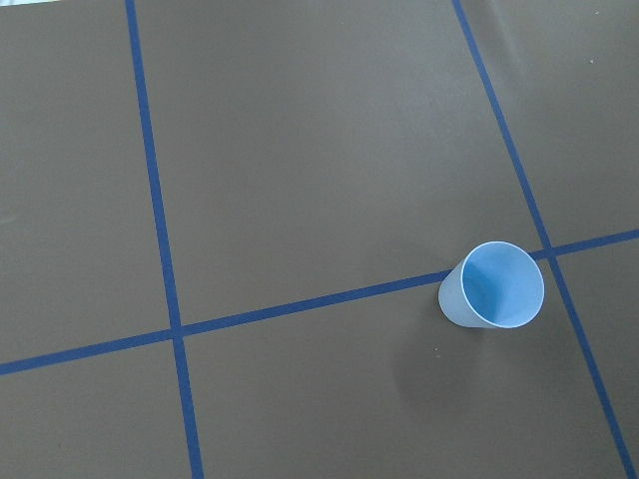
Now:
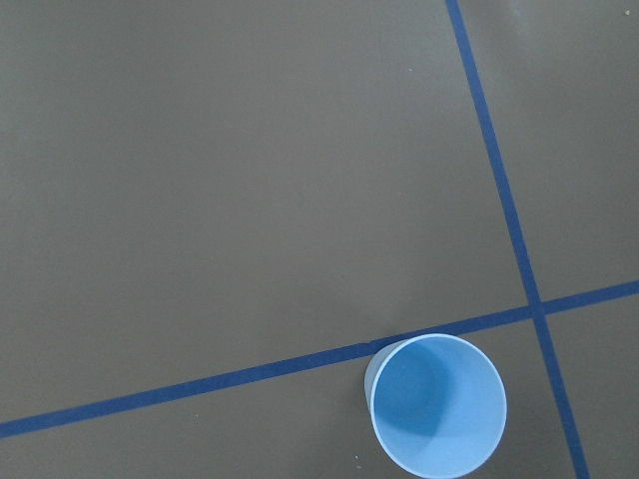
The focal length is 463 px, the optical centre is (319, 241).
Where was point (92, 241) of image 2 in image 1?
[246, 203]
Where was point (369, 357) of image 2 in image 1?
[440, 282]
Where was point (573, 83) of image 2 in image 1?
[560, 107]
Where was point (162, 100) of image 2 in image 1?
[290, 113]
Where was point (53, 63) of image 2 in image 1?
[215, 87]
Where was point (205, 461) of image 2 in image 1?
[331, 352]
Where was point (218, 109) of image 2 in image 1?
[327, 119]
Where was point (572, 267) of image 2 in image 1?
[570, 225]
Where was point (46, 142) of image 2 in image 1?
[212, 138]
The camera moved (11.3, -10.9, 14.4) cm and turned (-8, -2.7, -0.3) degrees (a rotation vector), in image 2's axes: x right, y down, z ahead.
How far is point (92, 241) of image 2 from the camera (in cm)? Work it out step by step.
Match in image 1: (246, 203)
Lens distortion: small
Corrected for the turn = (246, 203) rotated by (8, 2.7, 0.3) degrees = (267, 137)
Disparity in x = 267 - 92 = 175 px
Pixels from centre = 267 - 319 = -52 px
Depth = (focal length × move right - pixels from centre × move ahead) / disparity = (463 × 11.3 - (-52) × 14.4) / 175 = (5231.9 - (-748.8)) / 175 = 5980.7 / 175 = 34.2 cm
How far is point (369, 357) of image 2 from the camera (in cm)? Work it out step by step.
Match in image 1: (440, 282)
Lens distortion: small
Corrected for the turn = (440, 282) rotated by (8, 2.7, 0.3) degrees = (463, 218)
Disparity in y = 218 - 357 = -139 px
Pixels from centre = 218 - 241 = -23 px
Depth = (focal length × move down - pixels from centre × move ahead) / disparity = (463 × (-10.9) - (-23) × 14.4) / (-139) = (-5046.7 - (-331.2)) / (-139) = -4715.5 / (-139) = 33.9 cm
